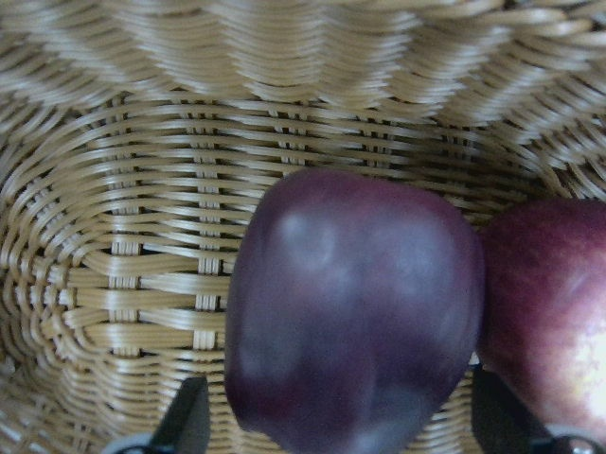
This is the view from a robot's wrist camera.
**Question:** Turning the photo upside down by spinning it 180 degrees, on which side would the basket at [154, 115] appear, right or left?
[A] right [B] left
**Answer:** [A]

**Question:** Would the basket at [154, 115] have to move leftward in the picture to reach its centre?
[A] yes [B] no
**Answer:** [B]

